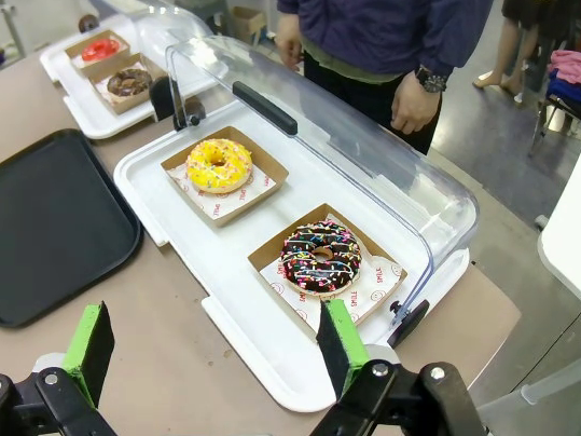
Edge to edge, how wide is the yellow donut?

About 9.4 centimetres.

